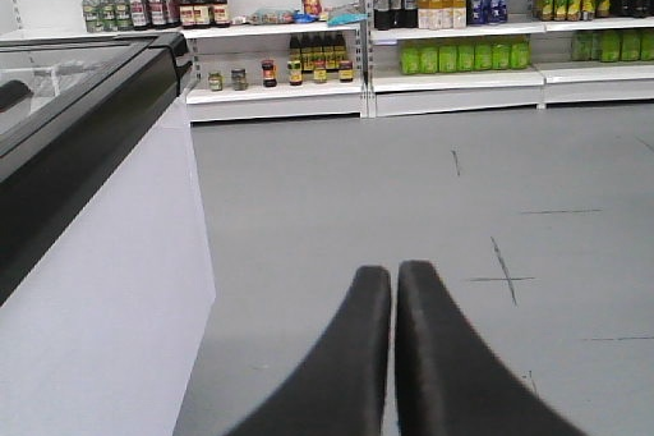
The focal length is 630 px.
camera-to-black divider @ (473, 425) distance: 7 cm
